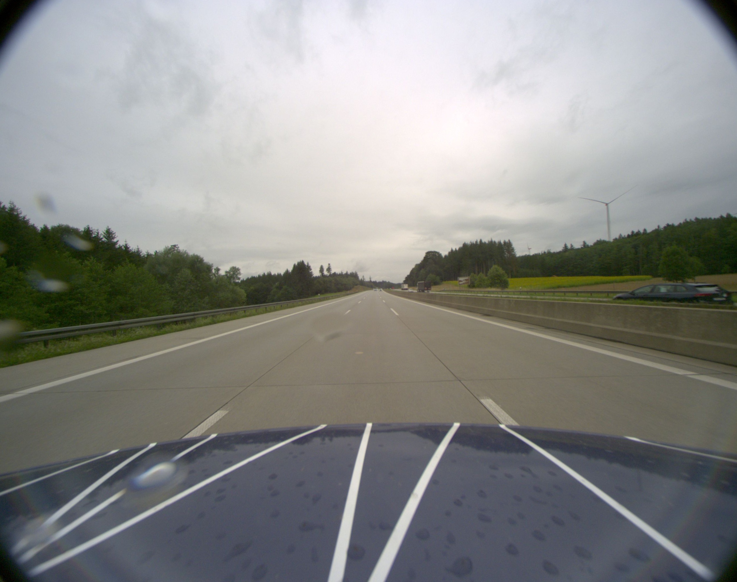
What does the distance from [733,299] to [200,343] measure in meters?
20.8

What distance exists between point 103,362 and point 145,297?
99.1ft

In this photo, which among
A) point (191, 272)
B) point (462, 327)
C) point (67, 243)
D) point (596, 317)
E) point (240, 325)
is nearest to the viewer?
point (596, 317)

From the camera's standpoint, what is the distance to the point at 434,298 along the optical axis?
2801 centimetres

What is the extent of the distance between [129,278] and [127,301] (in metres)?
2.71

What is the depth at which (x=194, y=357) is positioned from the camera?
7.16 metres

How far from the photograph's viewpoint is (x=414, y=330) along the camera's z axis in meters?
10.6

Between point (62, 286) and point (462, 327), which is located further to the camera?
point (62, 286)

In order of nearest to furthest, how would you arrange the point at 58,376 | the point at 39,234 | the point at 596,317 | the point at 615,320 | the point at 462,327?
the point at 58,376
the point at 615,320
the point at 596,317
the point at 462,327
the point at 39,234

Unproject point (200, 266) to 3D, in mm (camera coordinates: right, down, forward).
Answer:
(-29209, -4799, 44661)

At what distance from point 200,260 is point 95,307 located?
21.5 m

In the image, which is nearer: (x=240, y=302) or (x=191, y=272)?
(x=191, y=272)

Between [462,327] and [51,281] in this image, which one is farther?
[51,281]

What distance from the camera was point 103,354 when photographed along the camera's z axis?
26.2 ft

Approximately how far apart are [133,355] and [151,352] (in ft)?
1.39

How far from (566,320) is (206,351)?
38.4 ft

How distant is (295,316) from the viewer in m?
18.6

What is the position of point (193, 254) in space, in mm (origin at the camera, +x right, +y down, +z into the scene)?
(-30311, -6772, 44441)

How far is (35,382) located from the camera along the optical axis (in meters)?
5.46

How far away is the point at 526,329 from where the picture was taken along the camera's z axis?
9961 millimetres

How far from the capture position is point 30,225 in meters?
45.4

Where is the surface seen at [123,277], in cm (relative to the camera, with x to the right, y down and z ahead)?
(-2646, -175, 2780)

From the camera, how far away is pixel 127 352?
811 centimetres
